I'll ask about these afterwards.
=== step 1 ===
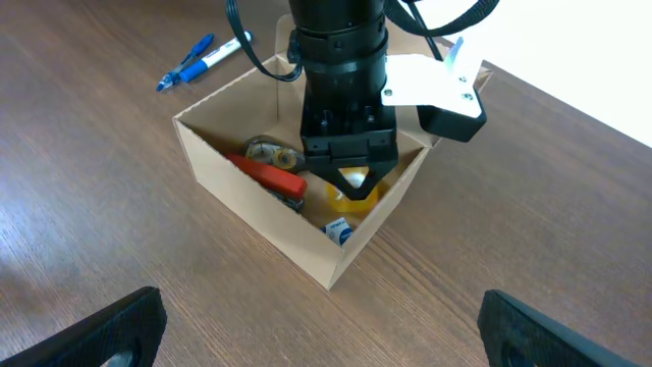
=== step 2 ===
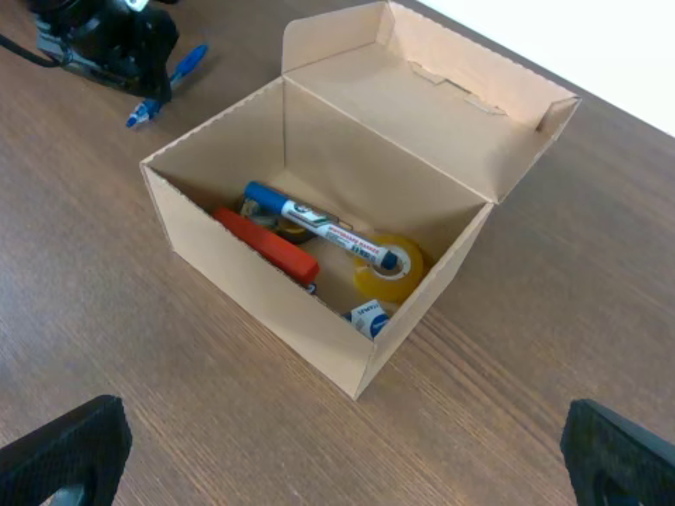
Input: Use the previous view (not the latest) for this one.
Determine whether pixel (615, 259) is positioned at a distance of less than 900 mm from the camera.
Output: yes
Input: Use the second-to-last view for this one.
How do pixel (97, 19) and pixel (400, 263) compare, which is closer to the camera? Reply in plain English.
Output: Pixel (400, 263) is closest.
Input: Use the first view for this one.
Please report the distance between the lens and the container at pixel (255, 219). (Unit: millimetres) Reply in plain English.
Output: Looks like 324 mm.
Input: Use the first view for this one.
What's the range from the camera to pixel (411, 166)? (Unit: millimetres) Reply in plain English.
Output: About 286 mm from the camera.
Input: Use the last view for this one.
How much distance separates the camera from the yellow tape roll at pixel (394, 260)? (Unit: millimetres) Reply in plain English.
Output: Estimated at 351 mm.
